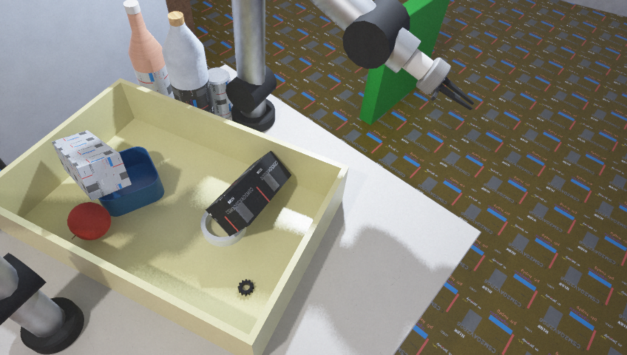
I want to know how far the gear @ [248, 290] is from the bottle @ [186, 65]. 486 mm
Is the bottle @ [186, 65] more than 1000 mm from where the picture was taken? no
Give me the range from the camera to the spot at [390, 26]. 662 mm
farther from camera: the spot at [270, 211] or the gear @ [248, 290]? the spot at [270, 211]
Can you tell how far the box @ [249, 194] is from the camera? 791 mm
